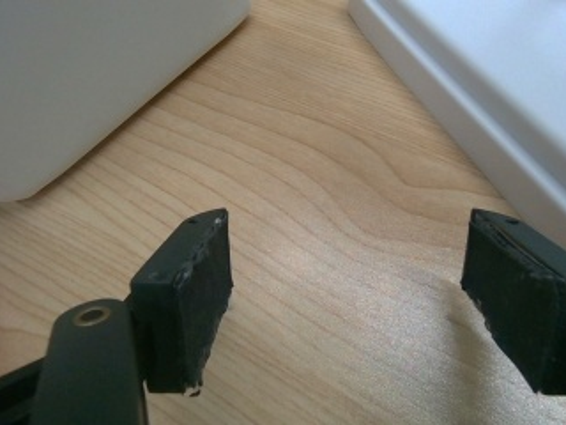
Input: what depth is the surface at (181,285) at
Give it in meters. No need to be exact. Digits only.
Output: 0.07
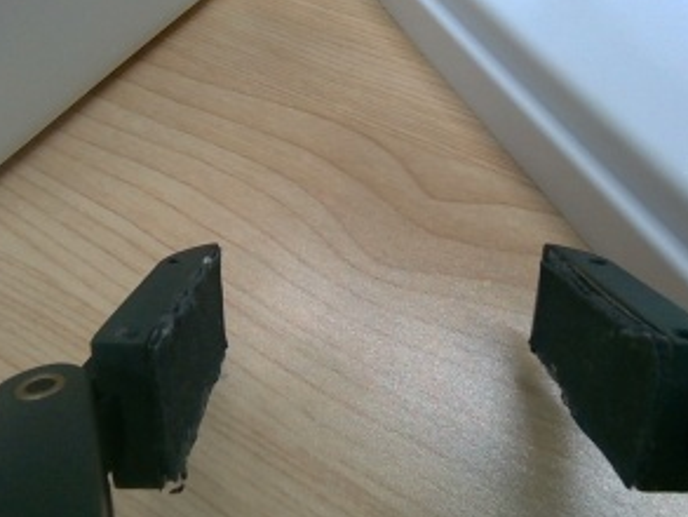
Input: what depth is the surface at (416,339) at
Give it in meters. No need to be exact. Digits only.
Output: 0.12
